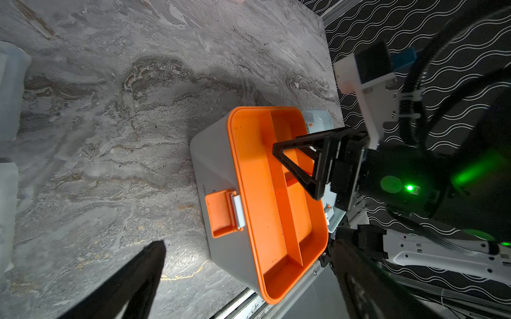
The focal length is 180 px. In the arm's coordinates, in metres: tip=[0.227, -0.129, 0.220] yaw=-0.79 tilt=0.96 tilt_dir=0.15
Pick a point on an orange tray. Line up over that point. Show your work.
Orange tray: at (286, 222)
Going straight down, the gripper lands at: (155, 220)
Gap right in the picture ≈ 0.148 m
Gap up in the picture ≈ -0.004 m
Picture right, in the arm's axes = (cos(yaw), sin(yaw)) = (cos(-0.79), sin(-0.79)) = (0.704, -0.710)
Picture up, in the arm's axes = (-sin(yaw), cos(yaw)) = (0.710, 0.704)
Move = gap right * picture right + gap up * picture up = 0.148 * (0.704, -0.710) + (-0.004) * (0.710, 0.704) = (0.101, -0.108) m
Goal = tip + move = (0.227, -0.129) + (0.101, -0.108) = (0.328, -0.237) m
Length of the move = sqrt(0.101^2 + (-0.108)^2) = 0.148 m
Lined up before moving (within 0.02 m)? 0.148 >= 0.02, so no
